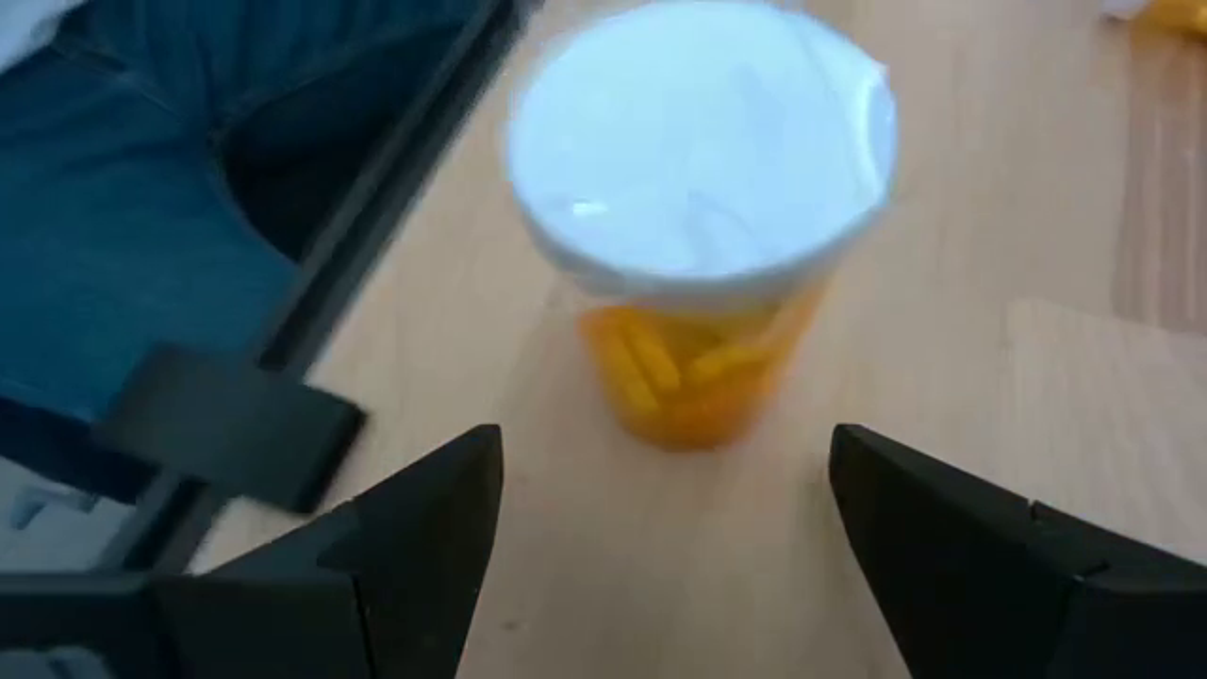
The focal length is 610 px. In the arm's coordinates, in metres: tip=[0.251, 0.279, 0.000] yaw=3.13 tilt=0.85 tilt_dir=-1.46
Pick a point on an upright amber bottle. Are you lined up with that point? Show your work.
Upright amber bottle: at (698, 210)
Spot straight below the gripper: (665, 445)
Error right in the image ≈ 0.007 m
Error up in the image ≈ 0.009 m
Image right, in the arm's axes = (cos(yaw), sin(yaw)) = (cos(3.13), sin(3.13)) = (-1.000, 0.012)
Image up, in the arm's axes = (-sin(yaw), cos(yaw)) = (-0.012, -1.000)
Move = error right * image right + error up * image up = 0.007 * (-1.000, 0.012) + 0.009 * (-0.012, -1.000) = (-0.007, -0.009) m
Target = tip + move = (0.251, 0.279) + (-0.007, -0.009) = (0.244, 0.270) m
Distance to move = sqrt((-0.007)^2 + (-0.009)^2) = 0.011 m
Lined up (within 0.02 m)? 0.011 < 0.02, so yes
